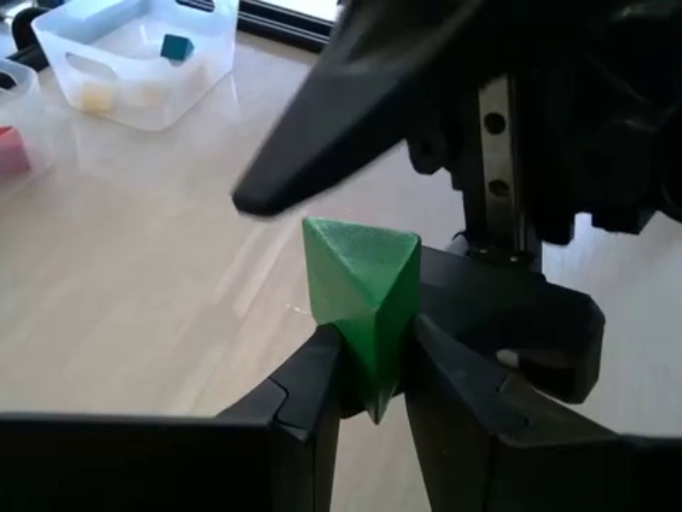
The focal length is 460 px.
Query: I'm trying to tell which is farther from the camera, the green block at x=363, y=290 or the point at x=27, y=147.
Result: point at x=27, y=147
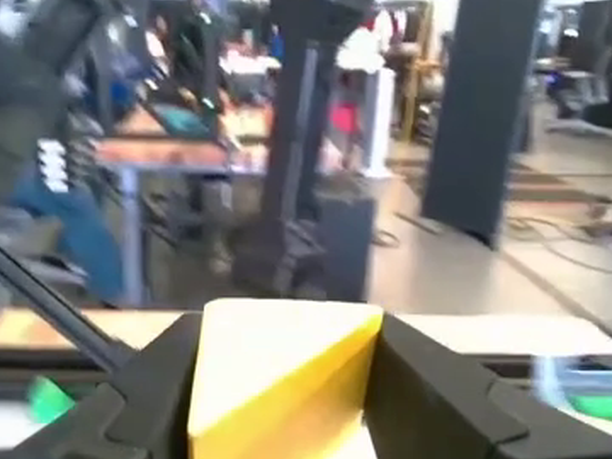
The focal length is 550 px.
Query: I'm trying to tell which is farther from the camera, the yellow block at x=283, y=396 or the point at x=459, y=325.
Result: point at x=459, y=325
